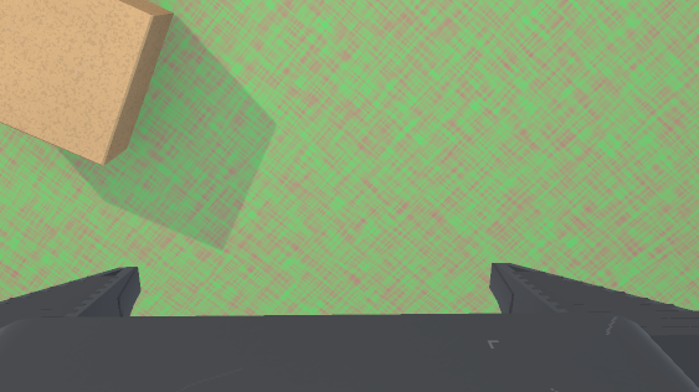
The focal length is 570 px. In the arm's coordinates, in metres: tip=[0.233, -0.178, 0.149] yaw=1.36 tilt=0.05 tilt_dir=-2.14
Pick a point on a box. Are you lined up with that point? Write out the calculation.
Box: at (69, 59)
Going straight down, the gripper lands at: (324, 143)
Error right in the picture ≈ -0.098 m
Error up in the picture ≈ 0.042 m
Picture right, in the arm's axes = (cos(yaw), sin(yaw)) = (cos(1.36), sin(1.36)) = (0.209, 0.978)
Picture up, in the arm's axes = (-sin(yaw), cos(yaw)) = (-0.978, 0.209)
Move = error right × picture right + error up × picture up = -0.098 × (0.209, 0.978) + 0.042 × (-0.978, 0.209) = (-0.062, -0.087) m
Target = tip + move = (0.233, -0.178) + (-0.062, -0.087) = (0.171, -0.265) m
Distance to move = √((-0.062)² + (-0.087)²) = 0.107 m
Lined up (within 0.02 m)? 0.107 ≥ 0.02, so no
